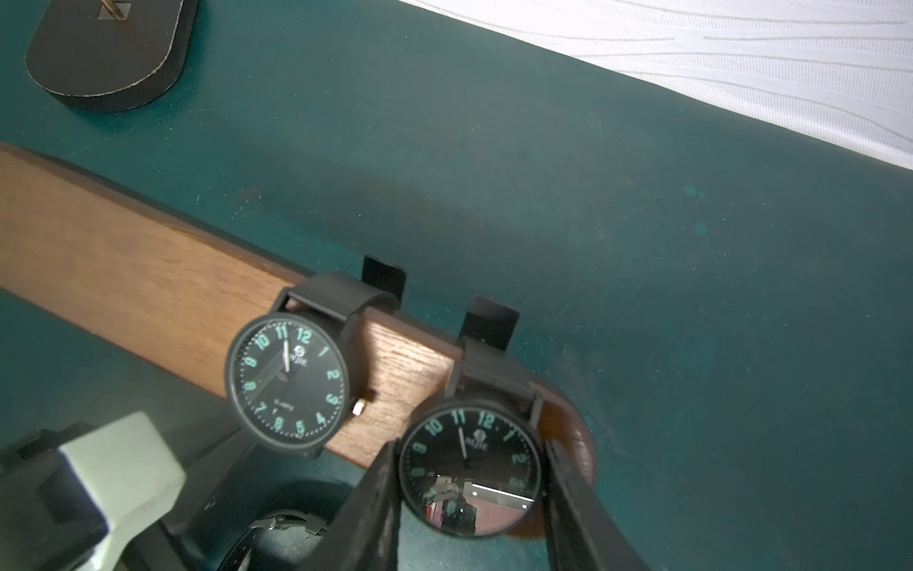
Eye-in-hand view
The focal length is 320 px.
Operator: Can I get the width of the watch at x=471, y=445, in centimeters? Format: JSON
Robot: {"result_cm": 3.8}
